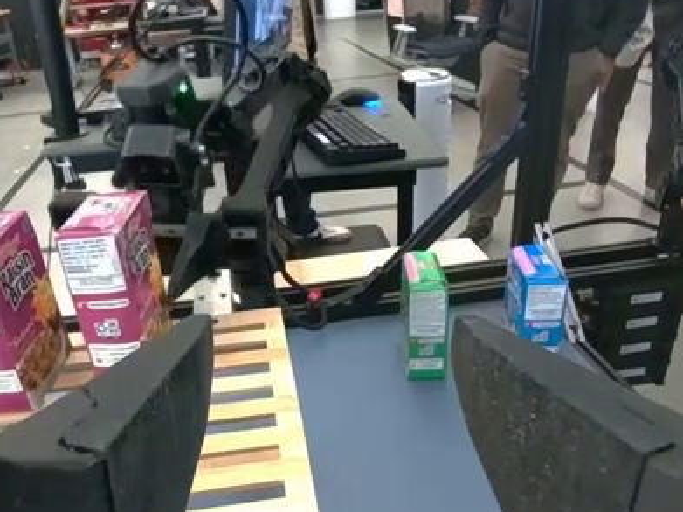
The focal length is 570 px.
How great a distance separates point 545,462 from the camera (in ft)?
0.260

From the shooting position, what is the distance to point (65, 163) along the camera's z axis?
1029 millimetres

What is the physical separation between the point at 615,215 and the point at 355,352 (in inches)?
94.51

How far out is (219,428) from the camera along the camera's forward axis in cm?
35.5

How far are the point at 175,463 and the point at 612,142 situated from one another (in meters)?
2.951

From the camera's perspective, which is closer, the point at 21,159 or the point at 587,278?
the point at 587,278

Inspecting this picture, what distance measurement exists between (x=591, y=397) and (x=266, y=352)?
360mm

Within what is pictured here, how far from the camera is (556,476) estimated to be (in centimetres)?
7.7

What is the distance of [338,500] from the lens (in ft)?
1.645

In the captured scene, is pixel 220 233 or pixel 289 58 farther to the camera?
pixel 289 58

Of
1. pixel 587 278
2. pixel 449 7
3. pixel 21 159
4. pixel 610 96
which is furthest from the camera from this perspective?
pixel 449 7

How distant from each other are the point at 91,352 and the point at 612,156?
9.295ft

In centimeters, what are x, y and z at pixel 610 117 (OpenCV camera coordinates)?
(117.0, -60.9, 259.0)

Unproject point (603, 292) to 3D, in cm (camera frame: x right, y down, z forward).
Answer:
(34.6, 4.8, 79.5)

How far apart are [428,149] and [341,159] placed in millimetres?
174

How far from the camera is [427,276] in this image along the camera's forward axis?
23.36 inches

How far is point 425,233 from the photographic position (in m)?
0.706

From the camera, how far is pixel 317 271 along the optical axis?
82.9cm

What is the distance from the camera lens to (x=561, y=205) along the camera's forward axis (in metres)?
2.873

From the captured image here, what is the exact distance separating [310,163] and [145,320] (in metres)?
0.784

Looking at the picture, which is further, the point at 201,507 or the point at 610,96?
the point at 610,96

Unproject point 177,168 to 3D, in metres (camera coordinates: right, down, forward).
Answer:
(-0.138, -0.073, 0.460)

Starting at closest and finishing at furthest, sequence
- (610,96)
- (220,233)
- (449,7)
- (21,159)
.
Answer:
(220,233), (610,96), (21,159), (449,7)
